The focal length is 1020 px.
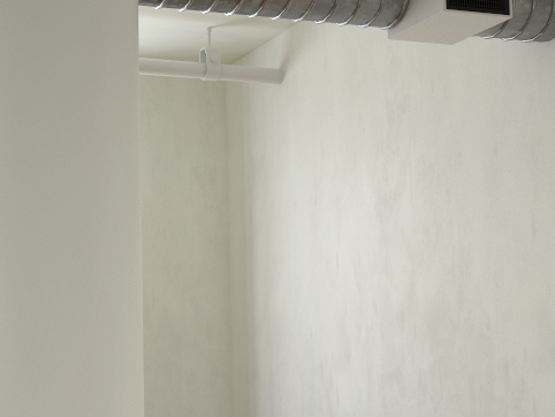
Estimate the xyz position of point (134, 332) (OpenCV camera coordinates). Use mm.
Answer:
(-292, 255, 2108)

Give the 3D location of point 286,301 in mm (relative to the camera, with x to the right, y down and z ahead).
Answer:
(64, 764, 8622)

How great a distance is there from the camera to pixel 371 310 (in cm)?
757

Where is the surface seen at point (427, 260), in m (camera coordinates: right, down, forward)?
(0.94, 0.35, 7.06)

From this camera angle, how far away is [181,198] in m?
9.43

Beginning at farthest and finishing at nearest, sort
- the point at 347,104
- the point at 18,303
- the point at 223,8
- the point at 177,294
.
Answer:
1. the point at 177,294
2. the point at 347,104
3. the point at 223,8
4. the point at 18,303

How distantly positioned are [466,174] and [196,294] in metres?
3.32

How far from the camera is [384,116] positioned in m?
7.58

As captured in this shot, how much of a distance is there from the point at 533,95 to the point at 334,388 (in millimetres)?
2719

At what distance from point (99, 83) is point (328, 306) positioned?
6106mm

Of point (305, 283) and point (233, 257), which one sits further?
point (233, 257)

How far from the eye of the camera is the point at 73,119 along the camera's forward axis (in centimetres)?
202

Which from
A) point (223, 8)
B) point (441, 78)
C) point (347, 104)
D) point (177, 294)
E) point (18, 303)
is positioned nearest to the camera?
point (18, 303)

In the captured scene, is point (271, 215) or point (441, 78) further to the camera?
point (271, 215)

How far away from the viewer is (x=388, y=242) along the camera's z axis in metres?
7.44

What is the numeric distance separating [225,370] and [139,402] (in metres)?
7.36

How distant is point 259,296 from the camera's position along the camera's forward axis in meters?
9.02

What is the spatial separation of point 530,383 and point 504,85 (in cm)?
174

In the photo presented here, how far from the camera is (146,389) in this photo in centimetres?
900

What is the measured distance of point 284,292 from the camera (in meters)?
8.65

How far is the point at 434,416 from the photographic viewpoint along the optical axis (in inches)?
272

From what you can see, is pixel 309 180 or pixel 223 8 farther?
pixel 309 180

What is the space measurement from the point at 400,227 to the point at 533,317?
4.49 feet
